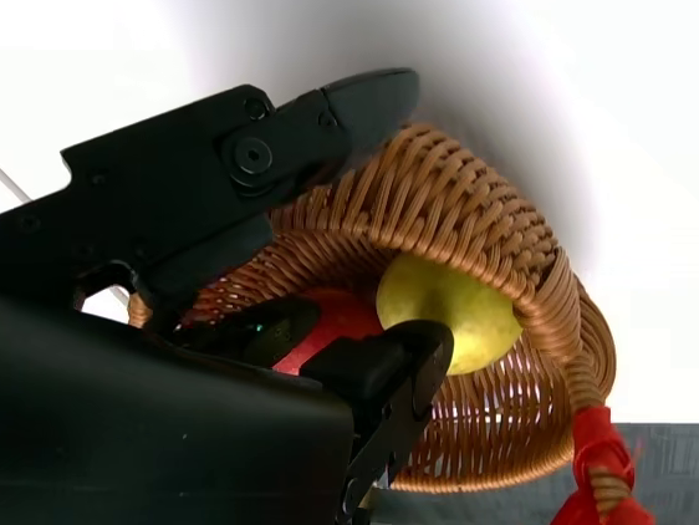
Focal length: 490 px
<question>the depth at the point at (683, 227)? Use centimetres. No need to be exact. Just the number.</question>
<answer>21</answer>
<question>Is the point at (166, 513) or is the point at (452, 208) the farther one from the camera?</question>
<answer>point at (452, 208)</answer>
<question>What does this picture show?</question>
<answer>A black robotic gripper reaches into a brown woven basket that holds a red item and a yellow-green fruit.</answer>
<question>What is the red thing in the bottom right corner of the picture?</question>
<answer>It is a red ribbon or strip of cloth tied around a woven part of the basket.</answer>
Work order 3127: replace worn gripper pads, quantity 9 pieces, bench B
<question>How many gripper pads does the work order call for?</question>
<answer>It calls for 9 pieces.</answer>
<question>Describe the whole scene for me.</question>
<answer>A brown wicker basket sits on a white surface, with a rounded yellow-green fruit and a red object inside it. Black gripper parts come in from the left and extend over and into the basket. A red ribbon is tied near the lower right, and a grey area shows along the bottom edge.</answer>
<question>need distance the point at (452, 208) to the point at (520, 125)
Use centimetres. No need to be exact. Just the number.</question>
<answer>7</answer>
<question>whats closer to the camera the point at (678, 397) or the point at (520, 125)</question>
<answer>point at (520, 125)</answer>
